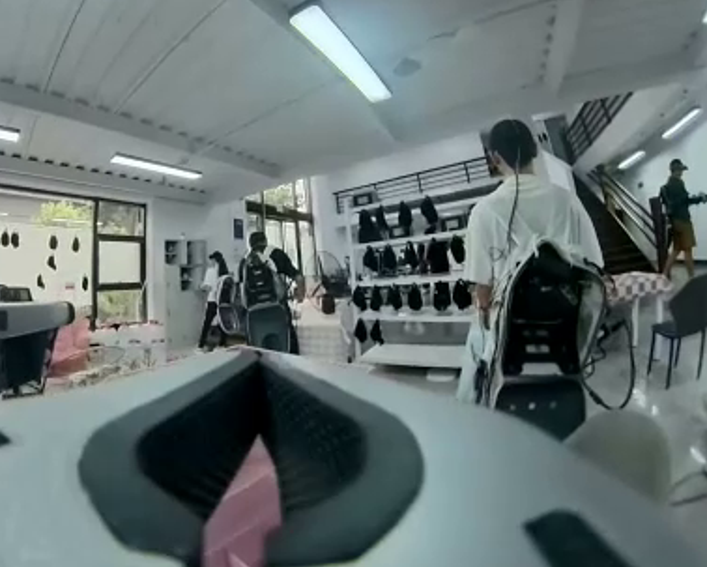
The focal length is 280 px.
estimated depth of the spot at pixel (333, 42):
1.29m
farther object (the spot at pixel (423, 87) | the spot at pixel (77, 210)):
The spot at pixel (77, 210)
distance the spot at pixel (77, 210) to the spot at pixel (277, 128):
3.49m
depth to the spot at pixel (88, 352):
2.20m
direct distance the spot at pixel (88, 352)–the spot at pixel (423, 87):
4.53m
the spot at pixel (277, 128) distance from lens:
2.88m
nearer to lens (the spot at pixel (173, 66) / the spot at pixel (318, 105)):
The spot at pixel (173, 66)
